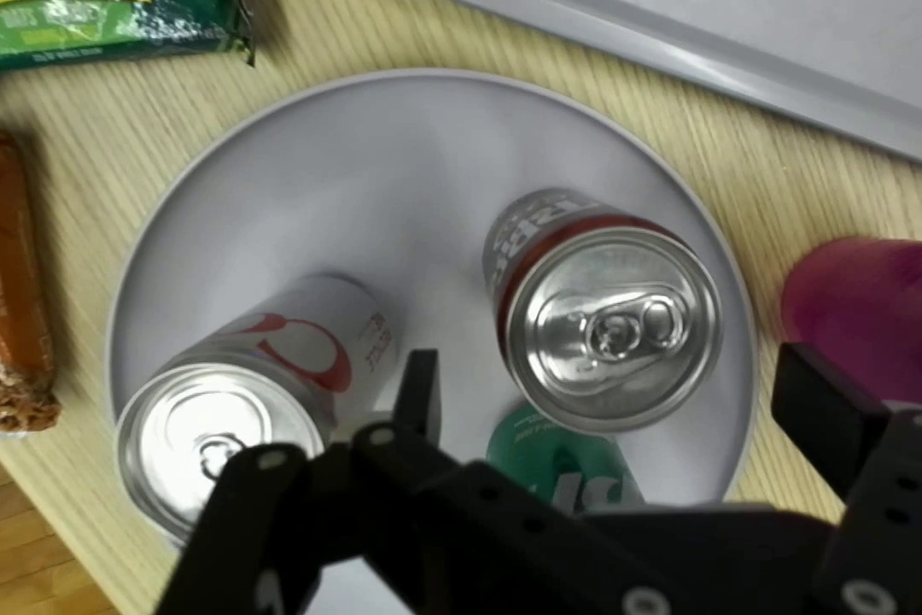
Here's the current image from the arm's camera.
Input: Tell which is farther away: the plate at (358, 184) or the shiny silver lid at (615, 306). Reply in plain English.
Output: Seen from the camera, of the plate at (358, 184) and the shiny silver lid at (615, 306) the further one is the plate.
Input: Calculate the distance from the shiny silver lid at (615, 306) to the plate at (358, 184). No need to be exact. Reply in plain English.
Output: The segment joining the shiny silver lid at (615, 306) and the plate at (358, 184) has a length of 5 inches.
Input: 1 inch wide hole, the shiny silver lid at (615, 306) pass or not
(Y/N)
Output: N
